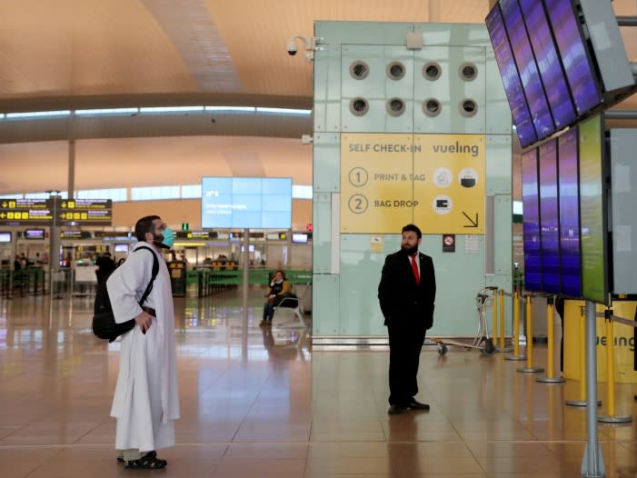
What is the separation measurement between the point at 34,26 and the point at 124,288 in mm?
17013

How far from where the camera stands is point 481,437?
5.68 metres

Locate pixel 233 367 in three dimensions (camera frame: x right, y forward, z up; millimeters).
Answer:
(-1030, 9531, -1568)

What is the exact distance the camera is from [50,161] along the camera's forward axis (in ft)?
125

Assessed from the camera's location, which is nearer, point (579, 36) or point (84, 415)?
point (579, 36)

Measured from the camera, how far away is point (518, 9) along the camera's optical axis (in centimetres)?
461

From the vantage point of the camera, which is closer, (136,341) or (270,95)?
(136,341)

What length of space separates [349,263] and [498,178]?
2587mm

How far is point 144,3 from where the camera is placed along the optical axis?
18133 millimetres

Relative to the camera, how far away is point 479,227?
11.6 m

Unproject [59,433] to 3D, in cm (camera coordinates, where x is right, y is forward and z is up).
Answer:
(-194, 588, -146)

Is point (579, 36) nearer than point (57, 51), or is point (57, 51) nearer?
point (579, 36)

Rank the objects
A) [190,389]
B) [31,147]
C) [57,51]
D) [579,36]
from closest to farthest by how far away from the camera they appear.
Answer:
[579,36] < [190,389] < [57,51] < [31,147]

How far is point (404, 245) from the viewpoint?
270 inches

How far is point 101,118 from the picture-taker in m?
28.3

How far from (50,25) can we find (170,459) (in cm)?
1714

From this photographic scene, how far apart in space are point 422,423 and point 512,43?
9.94 ft

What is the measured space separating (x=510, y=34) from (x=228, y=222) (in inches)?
435

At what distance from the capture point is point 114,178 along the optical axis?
45407mm

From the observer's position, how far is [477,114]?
38.6 ft

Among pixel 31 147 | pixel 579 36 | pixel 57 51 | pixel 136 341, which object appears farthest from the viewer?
pixel 31 147

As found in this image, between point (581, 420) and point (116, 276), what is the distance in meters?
3.81

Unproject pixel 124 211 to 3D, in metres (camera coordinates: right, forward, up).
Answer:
(-12.34, 49.76, 1.76)
